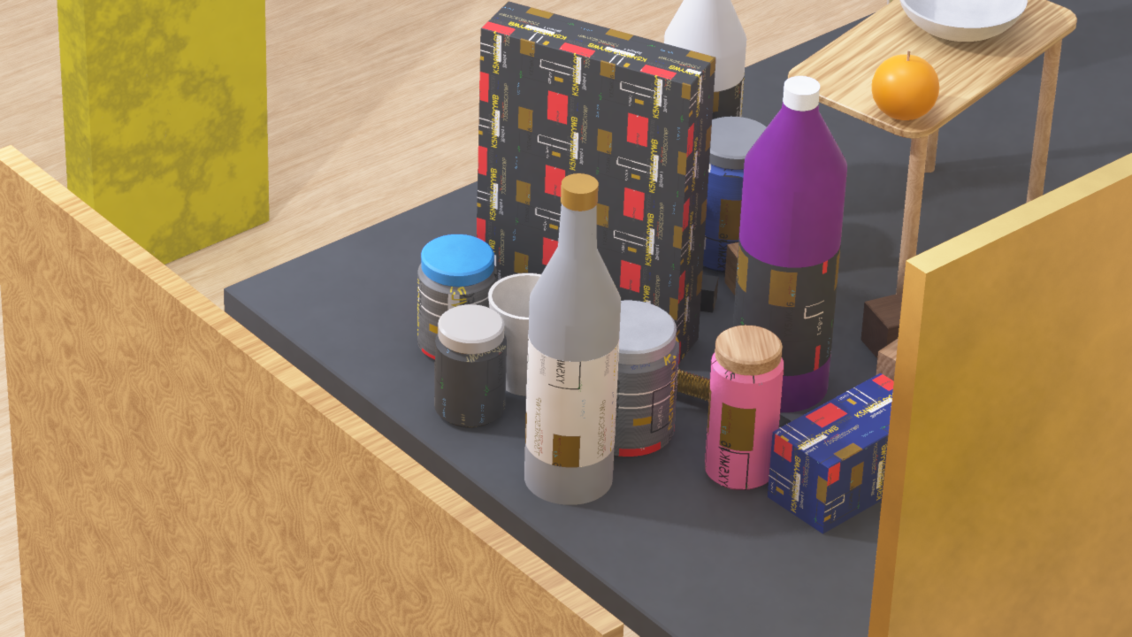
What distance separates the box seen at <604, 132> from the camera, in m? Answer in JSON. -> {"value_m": 3.20}
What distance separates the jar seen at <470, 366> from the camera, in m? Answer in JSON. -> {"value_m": 3.18}
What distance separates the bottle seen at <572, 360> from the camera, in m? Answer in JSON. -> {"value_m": 3.05}
